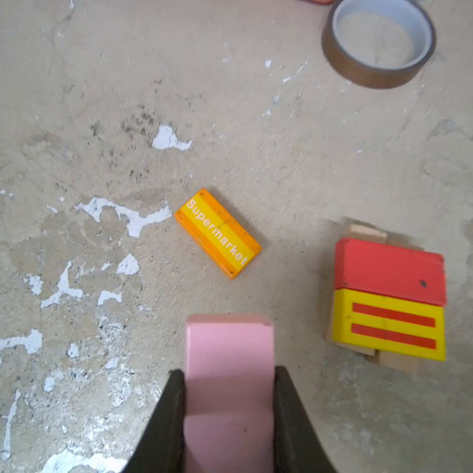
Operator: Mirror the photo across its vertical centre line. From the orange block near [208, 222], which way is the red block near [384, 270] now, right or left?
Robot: Left
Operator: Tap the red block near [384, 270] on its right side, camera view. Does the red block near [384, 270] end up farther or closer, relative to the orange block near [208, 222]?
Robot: Closer
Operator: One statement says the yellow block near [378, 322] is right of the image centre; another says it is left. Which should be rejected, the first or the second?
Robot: The second
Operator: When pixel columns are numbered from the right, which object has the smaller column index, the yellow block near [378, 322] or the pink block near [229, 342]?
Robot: The yellow block
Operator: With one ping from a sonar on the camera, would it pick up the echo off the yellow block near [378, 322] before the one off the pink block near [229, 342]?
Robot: No
